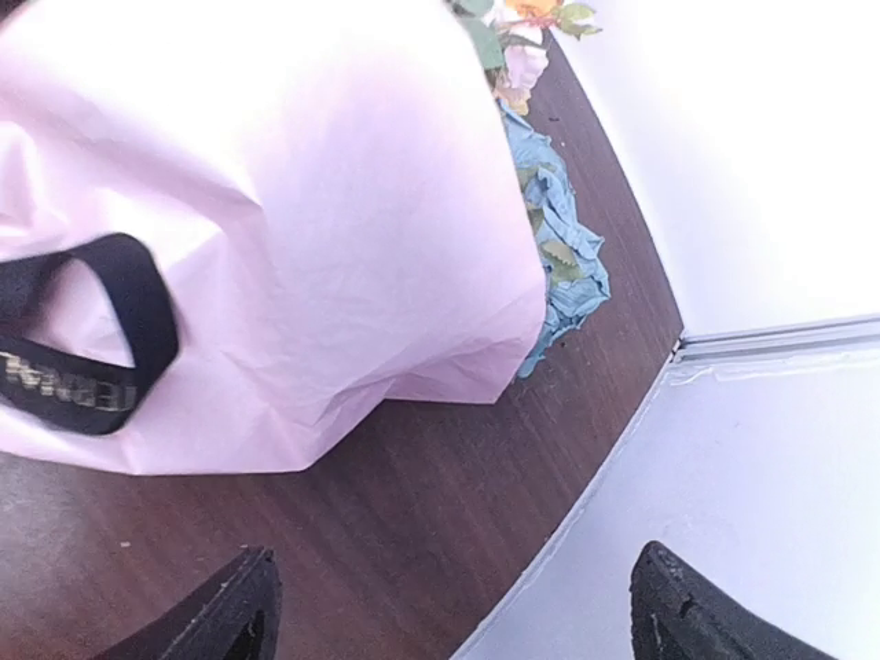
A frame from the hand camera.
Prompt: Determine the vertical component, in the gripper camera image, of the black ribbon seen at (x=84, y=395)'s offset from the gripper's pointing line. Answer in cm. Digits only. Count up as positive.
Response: 2.0

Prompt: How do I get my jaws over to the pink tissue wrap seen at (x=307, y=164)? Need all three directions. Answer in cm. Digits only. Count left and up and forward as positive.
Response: [3.9, 8.0, 6.1]

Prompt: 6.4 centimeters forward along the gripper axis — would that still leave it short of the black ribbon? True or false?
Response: False

